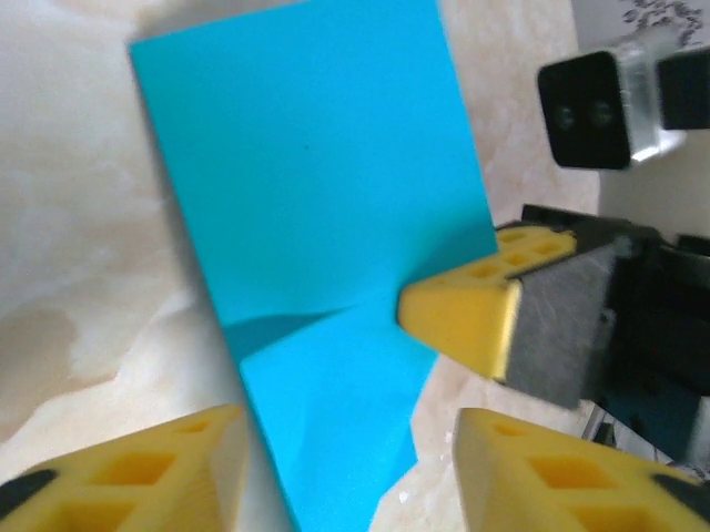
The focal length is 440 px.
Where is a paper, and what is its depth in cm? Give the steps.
Pixel: (312, 121)
Edges: (212, 297), (490, 216)
Span in pixels = sqrt((490 - 212)**2 + (297 - 216)**2) = 290 px
Actual span ~ 9.7 cm
Distance from the camera = focal length * actual span / span in pixels = 440 * 9.7 / 290 = 14.7 cm
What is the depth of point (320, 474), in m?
0.151
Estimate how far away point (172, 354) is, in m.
0.136
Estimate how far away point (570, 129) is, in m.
0.160
